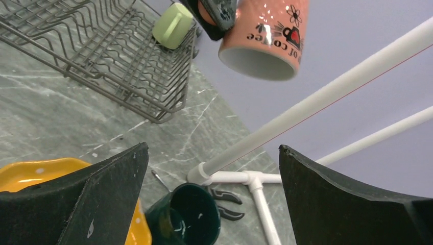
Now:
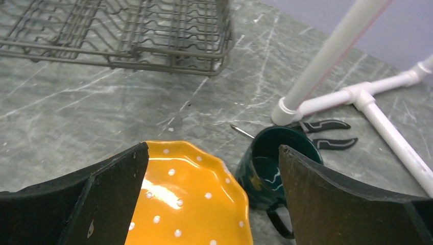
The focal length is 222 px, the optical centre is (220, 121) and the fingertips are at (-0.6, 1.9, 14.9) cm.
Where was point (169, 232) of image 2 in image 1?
out of view
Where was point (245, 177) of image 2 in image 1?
[155, 222]
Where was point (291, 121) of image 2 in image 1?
[201, 184]
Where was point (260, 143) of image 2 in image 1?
[177, 196]
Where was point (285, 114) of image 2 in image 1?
[200, 176]
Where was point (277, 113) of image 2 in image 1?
[194, 173]
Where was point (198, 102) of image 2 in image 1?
[130, 139]
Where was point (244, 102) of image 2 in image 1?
[169, 154]
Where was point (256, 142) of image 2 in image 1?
[175, 193]
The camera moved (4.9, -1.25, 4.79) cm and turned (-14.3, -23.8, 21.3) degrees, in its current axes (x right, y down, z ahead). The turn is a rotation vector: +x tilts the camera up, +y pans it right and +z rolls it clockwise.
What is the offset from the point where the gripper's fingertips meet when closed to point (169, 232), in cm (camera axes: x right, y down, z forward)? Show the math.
Match in image 1: out of view, so can't triangulate
Depth by eye ~ 24.0 cm
Right of the camera = (x - centre x) * depth / focal length = (169 - 220) * 24.0 / 222 = -5.5 cm
Down from the camera = (y - centre y) * depth / focal length = (232 - 121) * 24.0 / 222 = 12.0 cm
From the fingertips = (right, down, depth) - fingertips = (-5.5, 12.0, 24.0) - (-0.6, 1.9, 14.9) = (-4.9, 10.1, 9.1) cm
Is that point where the fingertips would close? no
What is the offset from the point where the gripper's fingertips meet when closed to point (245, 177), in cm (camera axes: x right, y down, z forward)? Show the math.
Match in image 1: (155, 222)
Lens distortion: small
Corrected for the turn = (155, 222) rotated by (14.3, 23.8, -21.3) degrees = (277, 160)
Parallax in x = 277 - 245 = 32 px
Pixels from centre = 277 - 220 = 57 px
Depth = (focal length * move right - pixels from centre * move ahead) / parallax = (222 * 4.9 - 57 * 4.79) / 32 = (1087.8 - 273.03) / 32 = 814.77 / 32 = 25.5 cm
Right of the camera = (x - centre x) * depth / focal length = (245 - 220) * 25.5 / 222 = 2.9 cm
Down from the camera = (y - centre y) * depth / focal length = (177 - 121) * 25.5 / 222 = 6.4 cm
From the fingertips = (right, down, depth) - fingertips = (2.9, 6.4, 25.5) - (-0.6, 1.9, 14.9) = (3.5, 4.5, 10.6) cm
Is that point where the fingertips would close? no
